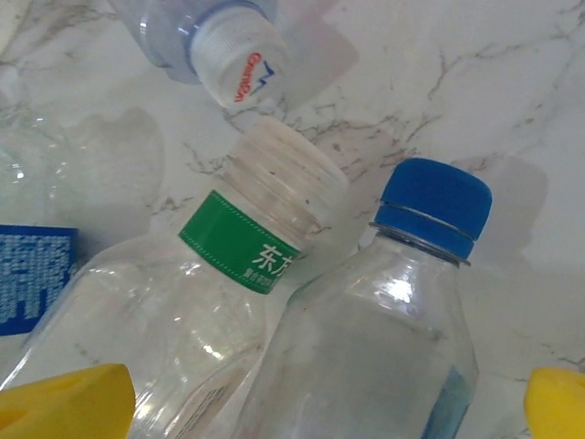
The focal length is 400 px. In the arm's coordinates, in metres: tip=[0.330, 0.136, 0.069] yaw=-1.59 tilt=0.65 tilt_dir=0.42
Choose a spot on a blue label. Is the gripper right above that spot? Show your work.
Blue label: at (37, 255)
Spot straight below the gripper: (378, 354)
Gap right in the image ≈ -0.126 m
Gap up in the image ≈ 0.036 m
Image right, in the arm's axes = (cos(yaw), sin(yaw)) = (cos(-1.59), sin(-1.59)) = (-0.019, -1.000)
Image up, in the arm's axes = (-sin(yaw), cos(yaw)) = (1.000, -0.019)
Move = gap right * image right + gap up * image up = -0.126 * (-0.019, -1.000) + 0.036 * (1.000, -0.019) = (0.038, 0.125) m
Target = tip + move = (0.330, 0.136) + (0.038, 0.125) = (0.368, 0.261) m
Length of the move = sqrt(0.038^2 + 0.125^2) = 0.131 m
Lined up (within 0.02 m)? 0.131 >= 0.02, so no
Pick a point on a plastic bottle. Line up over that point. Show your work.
Plastic bottle: at (212, 35)
Spot straight below the gripper: (378, 354)
Gap right in the image ≈ -0.045 m
Gap up in the image ≈ 0.106 m
Image right, in the arm's axes = (cos(yaw), sin(yaw)) = (cos(-1.59), sin(-1.59)) = (-0.019, -1.000)
Image up, in the arm's axes = (-sin(yaw), cos(yaw)) = (1.000, -0.019)
Move = gap right * image right + gap up * image up = -0.045 * (-0.019, -1.000) + 0.106 * (1.000, -0.019) = (0.107, 0.043) m
Target = tip + move = (0.330, 0.136) + (0.107, 0.043) = (0.437, 0.179) m
Length of the move = sqrt(0.107^2 + 0.043^2) = 0.115 m
Already lined up (within 0.02 m)? 0.115 >= 0.02, so no
